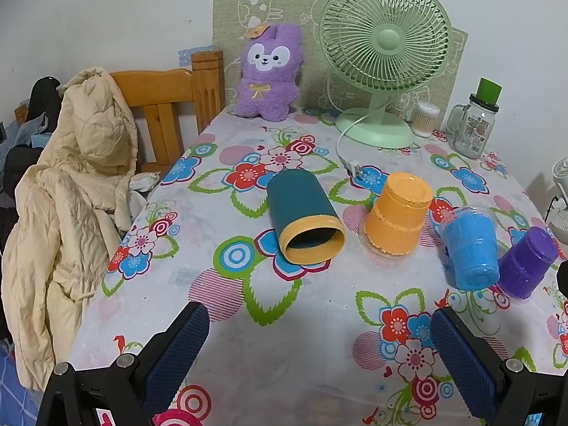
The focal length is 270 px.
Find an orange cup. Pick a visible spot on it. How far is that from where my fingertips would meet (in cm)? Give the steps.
Where the fingertips would meet: at (316, 297), depth ≈ 13.1 cm
Orange cup: at (392, 227), depth ≈ 26.9 cm
Forward = object depth - fingertip depth = 26.9 - 13.1 = 13.8 cm
Right of the fingertips ≈ 7.9 cm
Down from the fingertips ≈ -3.5 cm
Total distance = √(forward² + right² + down²) = √(13.8² + 7.9² + (-3.5)²) = 16.3 cm
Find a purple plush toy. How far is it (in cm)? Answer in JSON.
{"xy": [272, 59], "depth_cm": 45.4}
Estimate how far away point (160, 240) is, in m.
0.278
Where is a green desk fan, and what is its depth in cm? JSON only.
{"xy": [385, 34], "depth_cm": 30.8}
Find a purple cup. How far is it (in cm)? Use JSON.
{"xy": [525, 265], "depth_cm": 23.7}
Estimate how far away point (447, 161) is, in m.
0.493
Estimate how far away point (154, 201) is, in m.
0.322
